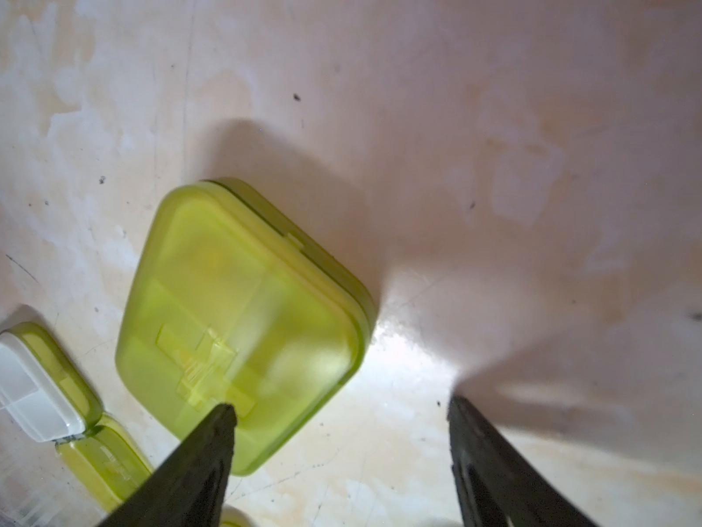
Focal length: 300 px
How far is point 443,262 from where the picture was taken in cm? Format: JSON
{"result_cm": 8.4}
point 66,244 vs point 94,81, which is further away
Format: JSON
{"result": "point 66,244"}
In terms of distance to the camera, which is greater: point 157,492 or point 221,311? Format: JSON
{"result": "point 221,311"}
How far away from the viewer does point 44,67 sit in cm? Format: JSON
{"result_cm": 9.9}
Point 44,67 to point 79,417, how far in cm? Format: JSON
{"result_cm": 16.7}
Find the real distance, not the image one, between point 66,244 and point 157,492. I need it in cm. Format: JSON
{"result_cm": 12.4}
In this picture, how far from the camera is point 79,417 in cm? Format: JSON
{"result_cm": 16.3}
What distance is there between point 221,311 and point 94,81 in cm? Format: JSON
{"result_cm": 8.7}
